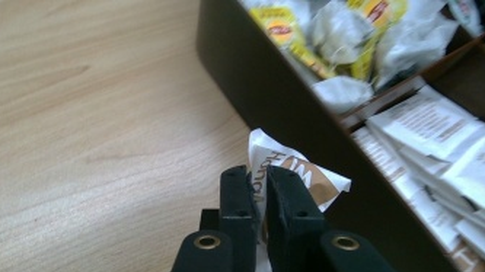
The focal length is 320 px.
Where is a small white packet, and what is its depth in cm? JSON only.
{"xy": [342, 90], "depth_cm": 14.6}
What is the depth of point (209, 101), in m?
0.197
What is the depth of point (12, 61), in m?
0.182
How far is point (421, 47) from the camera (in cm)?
16.8
